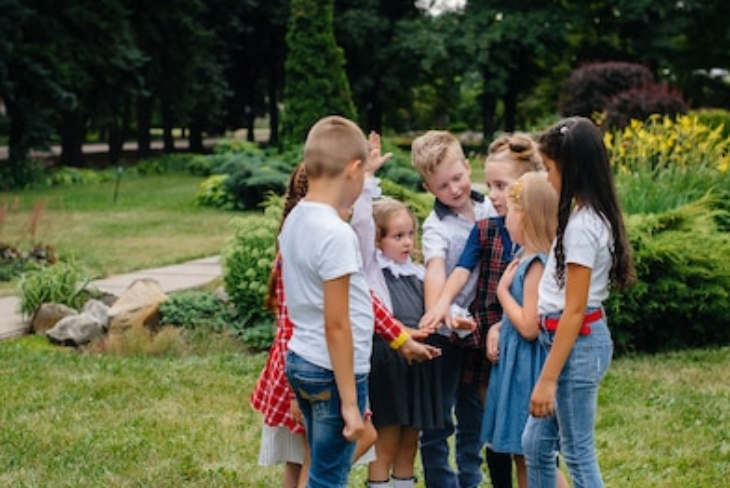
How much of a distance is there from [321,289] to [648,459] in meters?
2.44

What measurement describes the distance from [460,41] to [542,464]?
28.7 m

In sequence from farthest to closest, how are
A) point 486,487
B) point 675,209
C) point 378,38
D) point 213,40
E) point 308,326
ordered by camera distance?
point 378,38
point 213,40
point 675,209
point 486,487
point 308,326

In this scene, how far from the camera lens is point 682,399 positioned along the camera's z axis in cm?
598

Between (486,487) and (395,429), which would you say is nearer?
(395,429)

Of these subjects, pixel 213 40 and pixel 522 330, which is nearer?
pixel 522 330

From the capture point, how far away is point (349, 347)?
10.6 feet

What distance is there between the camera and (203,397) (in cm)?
601

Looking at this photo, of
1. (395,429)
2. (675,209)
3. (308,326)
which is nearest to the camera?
(308,326)

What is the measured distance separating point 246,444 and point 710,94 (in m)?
31.1

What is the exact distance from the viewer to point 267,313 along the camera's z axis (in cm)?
770

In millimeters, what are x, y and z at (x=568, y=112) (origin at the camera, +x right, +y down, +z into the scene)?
(3249, -2090, 16724)

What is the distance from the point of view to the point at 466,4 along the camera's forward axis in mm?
33772

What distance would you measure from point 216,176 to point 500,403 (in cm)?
1525

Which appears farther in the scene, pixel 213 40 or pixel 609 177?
pixel 213 40

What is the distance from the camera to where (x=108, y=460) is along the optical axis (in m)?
4.94

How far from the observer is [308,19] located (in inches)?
805

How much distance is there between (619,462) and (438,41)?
27202 mm

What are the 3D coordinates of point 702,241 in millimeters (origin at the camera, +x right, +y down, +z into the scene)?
(2386, -21, 7344)

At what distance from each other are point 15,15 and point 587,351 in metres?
19.3

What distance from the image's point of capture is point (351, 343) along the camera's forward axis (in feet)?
10.6

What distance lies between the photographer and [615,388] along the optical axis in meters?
6.24

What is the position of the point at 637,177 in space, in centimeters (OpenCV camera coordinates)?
(229, -56, 879)
